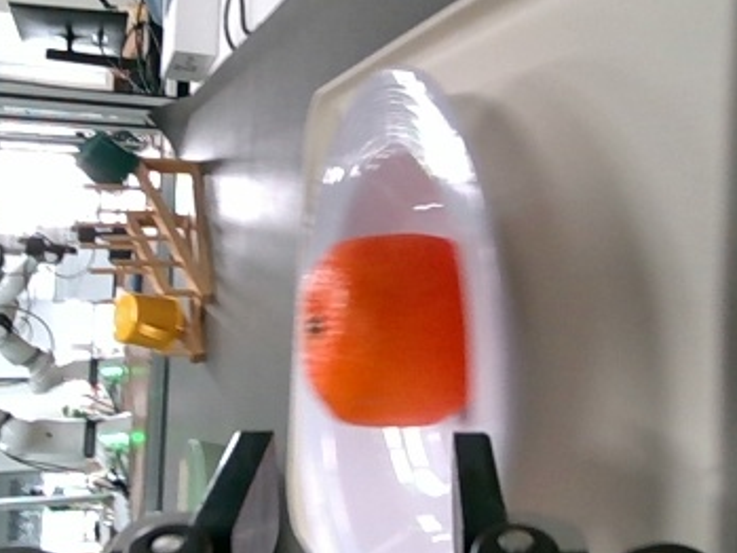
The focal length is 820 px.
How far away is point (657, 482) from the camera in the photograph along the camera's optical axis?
0.198 meters

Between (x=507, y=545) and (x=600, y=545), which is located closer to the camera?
(x=507, y=545)

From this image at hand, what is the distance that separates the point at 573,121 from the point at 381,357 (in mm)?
95

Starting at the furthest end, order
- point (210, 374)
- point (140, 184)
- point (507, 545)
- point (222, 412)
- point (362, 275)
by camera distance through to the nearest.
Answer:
point (140, 184)
point (210, 374)
point (222, 412)
point (362, 275)
point (507, 545)

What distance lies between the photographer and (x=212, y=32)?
1.147m

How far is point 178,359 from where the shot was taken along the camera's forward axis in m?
1.344

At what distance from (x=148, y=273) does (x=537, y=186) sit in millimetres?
1022

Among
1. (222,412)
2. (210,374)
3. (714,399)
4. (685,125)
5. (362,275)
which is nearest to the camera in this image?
(714,399)

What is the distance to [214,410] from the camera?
3.092 feet

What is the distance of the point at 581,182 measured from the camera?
9.14 inches

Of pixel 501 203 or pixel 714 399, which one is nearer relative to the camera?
pixel 714 399

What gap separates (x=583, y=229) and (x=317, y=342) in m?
0.097

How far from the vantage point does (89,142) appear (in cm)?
118.3

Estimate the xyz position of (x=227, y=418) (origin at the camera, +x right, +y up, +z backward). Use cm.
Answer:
(-14.4, -14.4, -85.7)

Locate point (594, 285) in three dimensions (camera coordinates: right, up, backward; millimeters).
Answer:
(63, -2, -225)

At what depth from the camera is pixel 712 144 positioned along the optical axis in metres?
0.180

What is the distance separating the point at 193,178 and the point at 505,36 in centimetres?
97.5

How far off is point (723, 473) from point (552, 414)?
3.02 inches

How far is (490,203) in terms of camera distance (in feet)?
0.945

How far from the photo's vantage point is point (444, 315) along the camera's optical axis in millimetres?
262

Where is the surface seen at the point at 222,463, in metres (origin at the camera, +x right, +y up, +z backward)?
(-0.026, -0.033, -0.152)

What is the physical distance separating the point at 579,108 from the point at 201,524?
0.159m

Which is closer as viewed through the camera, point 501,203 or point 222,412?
point 501,203
